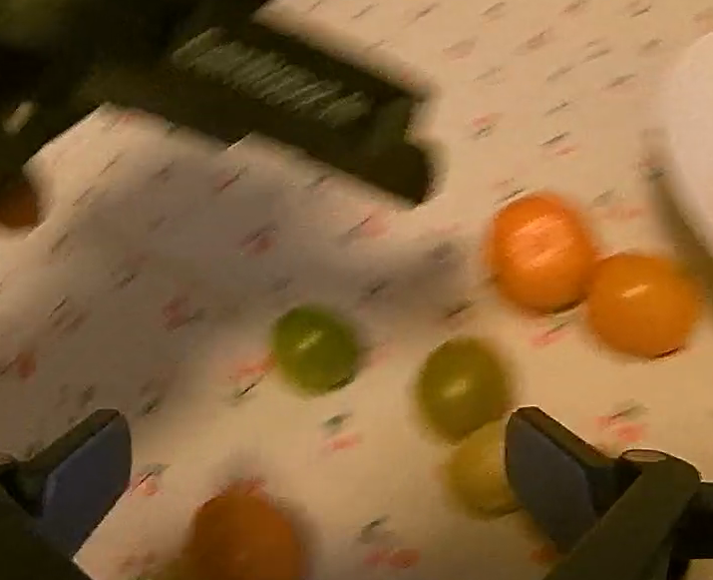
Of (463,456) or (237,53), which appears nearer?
(237,53)

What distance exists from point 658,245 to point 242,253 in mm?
155

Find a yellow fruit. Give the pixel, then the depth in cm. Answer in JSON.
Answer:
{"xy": [479, 466], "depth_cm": 19.0}

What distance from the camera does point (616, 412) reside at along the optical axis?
21.4cm

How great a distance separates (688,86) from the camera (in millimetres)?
252

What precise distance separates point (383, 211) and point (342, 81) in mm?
150

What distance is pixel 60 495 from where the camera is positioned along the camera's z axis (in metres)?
0.10

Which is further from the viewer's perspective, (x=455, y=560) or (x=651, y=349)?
(x=651, y=349)

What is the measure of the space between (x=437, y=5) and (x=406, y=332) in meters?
0.22

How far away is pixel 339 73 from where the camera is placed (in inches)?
5.23

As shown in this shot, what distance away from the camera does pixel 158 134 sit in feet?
1.11

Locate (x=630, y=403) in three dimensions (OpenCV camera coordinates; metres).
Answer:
(0.084, 0.035, 0.215)

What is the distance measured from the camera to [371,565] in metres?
0.19

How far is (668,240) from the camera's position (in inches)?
10.09

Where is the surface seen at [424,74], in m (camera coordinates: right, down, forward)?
(0.033, -0.102, 0.343)

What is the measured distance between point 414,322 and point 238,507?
97 millimetres

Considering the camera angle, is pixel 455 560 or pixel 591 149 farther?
pixel 591 149

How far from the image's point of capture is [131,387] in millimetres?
241
